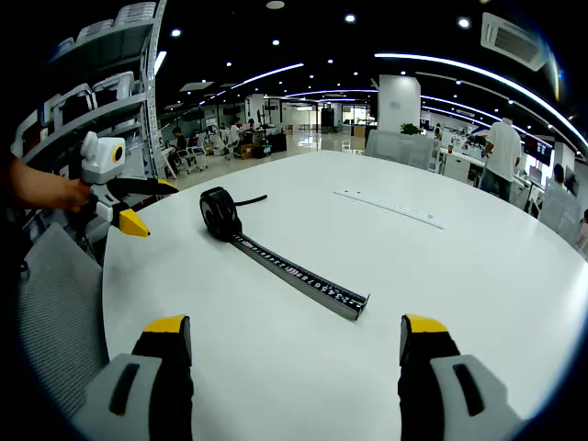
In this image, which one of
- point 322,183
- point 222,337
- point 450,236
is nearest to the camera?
point 222,337

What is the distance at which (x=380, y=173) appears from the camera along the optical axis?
0.684 metres

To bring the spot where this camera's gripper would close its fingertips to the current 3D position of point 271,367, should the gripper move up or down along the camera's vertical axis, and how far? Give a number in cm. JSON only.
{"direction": "down", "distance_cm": 7.2}

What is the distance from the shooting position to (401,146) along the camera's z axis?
1008 mm

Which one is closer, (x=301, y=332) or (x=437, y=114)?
(x=301, y=332)

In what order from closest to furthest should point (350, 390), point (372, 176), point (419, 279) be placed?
point (350, 390), point (419, 279), point (372, 176)

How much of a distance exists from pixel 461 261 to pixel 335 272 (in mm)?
241

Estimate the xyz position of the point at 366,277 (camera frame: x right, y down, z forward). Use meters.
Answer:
(0.093, 0.069, 0.247)

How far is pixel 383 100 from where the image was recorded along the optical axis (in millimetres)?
4230

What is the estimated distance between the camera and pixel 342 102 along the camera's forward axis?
519.4 centimetres

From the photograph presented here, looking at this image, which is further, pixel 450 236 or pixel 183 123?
pixel 183 123

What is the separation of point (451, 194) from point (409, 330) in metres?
0.682

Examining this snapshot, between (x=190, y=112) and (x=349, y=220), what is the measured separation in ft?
22.489

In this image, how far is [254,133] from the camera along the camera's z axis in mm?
4618

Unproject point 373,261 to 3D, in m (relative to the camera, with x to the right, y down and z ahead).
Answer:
(0.115, 0.052, 0.275)

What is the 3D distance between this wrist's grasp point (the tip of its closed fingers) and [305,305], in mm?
94

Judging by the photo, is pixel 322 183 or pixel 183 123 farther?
pixel 183 123

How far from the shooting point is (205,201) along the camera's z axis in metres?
0.307

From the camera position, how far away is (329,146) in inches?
184.51

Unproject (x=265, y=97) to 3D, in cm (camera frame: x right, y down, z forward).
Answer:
(-106.0, -423.0, 528.5)

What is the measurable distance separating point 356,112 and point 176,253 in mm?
6382

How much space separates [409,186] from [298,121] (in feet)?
19.347

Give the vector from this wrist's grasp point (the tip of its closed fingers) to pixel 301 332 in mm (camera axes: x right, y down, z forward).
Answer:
(1, 49, 59)

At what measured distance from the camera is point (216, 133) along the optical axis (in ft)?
16.052

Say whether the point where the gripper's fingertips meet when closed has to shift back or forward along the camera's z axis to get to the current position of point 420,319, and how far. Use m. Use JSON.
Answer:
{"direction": "back", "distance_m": 0.036}

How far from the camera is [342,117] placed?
5.425 metres
